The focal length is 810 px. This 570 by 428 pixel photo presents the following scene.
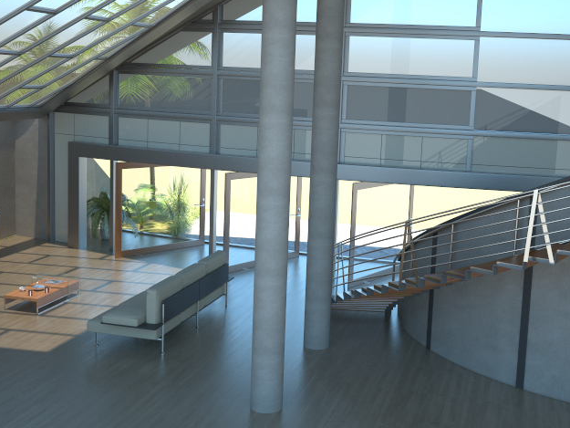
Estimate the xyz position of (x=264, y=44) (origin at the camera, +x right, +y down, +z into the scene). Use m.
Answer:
(-0.22, -1.86, 8.82)

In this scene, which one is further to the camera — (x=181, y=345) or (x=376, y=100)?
(x=376, y=100)

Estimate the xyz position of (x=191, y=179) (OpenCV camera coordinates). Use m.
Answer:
(-2.03, -0.77, 17.87)

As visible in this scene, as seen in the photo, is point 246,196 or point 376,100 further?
point 246,196

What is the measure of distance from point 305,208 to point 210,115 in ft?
27.2

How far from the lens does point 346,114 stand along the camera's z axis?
49.4 ft

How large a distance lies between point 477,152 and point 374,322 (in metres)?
3.87

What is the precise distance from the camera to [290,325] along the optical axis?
12.8m

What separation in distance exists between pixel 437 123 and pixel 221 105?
4248 mm

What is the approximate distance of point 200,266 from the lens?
12.6 m

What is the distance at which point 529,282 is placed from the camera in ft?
33.2

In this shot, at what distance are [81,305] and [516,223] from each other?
7268 millimetres

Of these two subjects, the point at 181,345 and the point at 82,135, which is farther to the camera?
the point at 82,135

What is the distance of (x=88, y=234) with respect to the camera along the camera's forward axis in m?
19.1

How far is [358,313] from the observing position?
13.5 metres

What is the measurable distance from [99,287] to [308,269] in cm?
474

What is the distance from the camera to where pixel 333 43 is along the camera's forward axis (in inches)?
430

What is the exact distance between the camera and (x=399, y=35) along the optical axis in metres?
14.6

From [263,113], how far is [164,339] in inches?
175

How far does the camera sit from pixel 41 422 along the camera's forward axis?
30.0 ft

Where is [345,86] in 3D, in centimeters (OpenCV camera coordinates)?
(112, -238, 1498)

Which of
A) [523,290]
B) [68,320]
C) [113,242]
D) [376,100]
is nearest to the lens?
[523,290]

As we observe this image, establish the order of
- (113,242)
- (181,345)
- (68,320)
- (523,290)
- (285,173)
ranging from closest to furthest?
(285,173)
(523,290)
(181,345)
(68,320)
(113,242)
